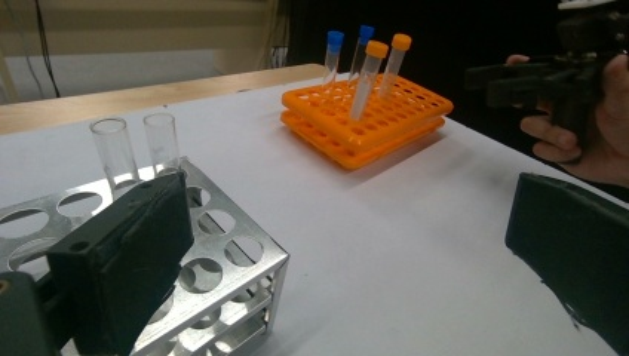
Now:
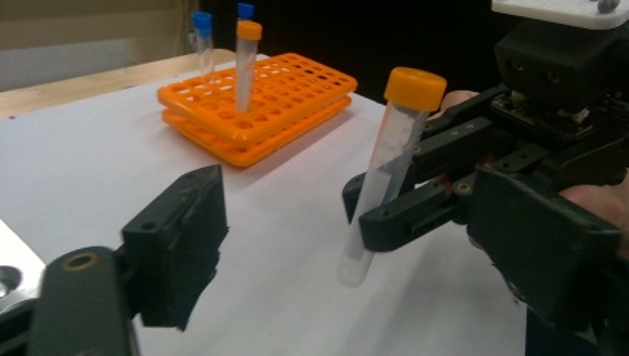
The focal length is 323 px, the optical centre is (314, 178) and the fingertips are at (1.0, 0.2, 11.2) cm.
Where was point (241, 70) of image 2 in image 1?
[361, 83]
